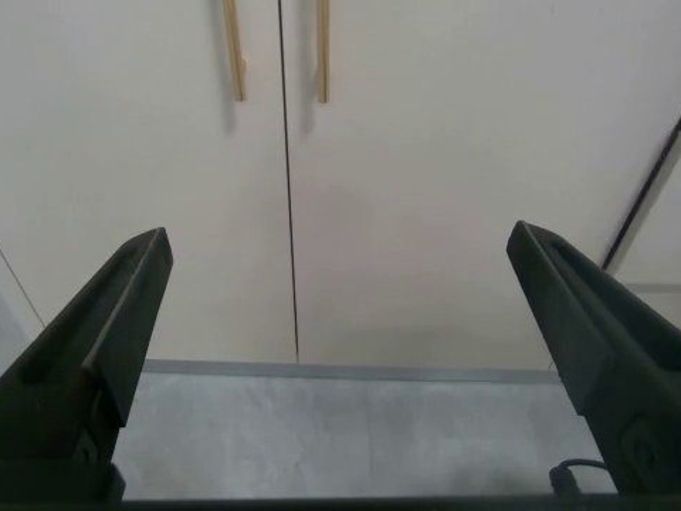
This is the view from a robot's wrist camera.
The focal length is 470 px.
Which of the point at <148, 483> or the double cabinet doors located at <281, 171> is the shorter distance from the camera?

double cabinet doors located at <281, 171>

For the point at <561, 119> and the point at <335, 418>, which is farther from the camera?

point at <335, 418>

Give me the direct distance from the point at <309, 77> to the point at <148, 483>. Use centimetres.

60.3

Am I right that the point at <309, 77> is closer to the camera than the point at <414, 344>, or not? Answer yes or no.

Yes.

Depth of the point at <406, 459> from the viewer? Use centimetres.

71.5

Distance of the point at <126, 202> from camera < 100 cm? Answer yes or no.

Yes.

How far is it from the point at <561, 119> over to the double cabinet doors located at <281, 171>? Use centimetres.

28.7

